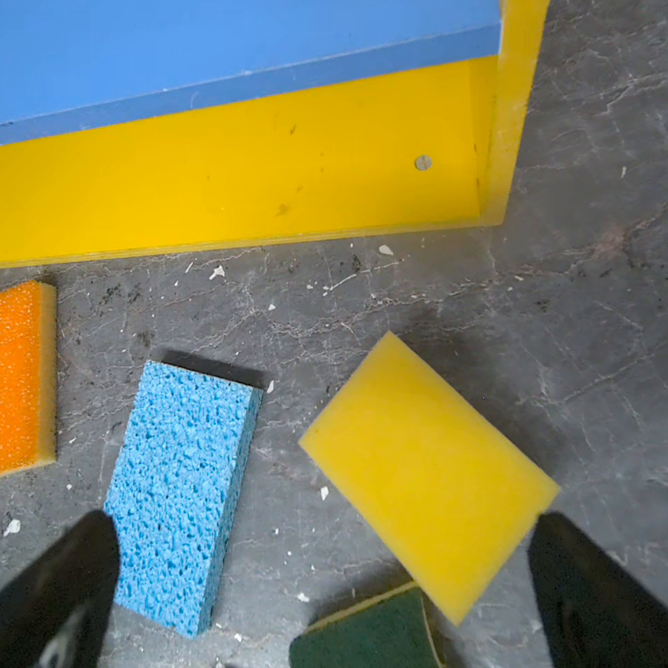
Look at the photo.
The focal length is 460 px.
true distance the scourer near (4, 360) to the thick yellow sponge near (443, 486): 29cm
the light blue sponge near (178, 475)-the thick yellow sponge near (443, 486) closer to camera: The thick yellow sponge
the thick yellow sponge near (443, 486) aperture needed: 7cm
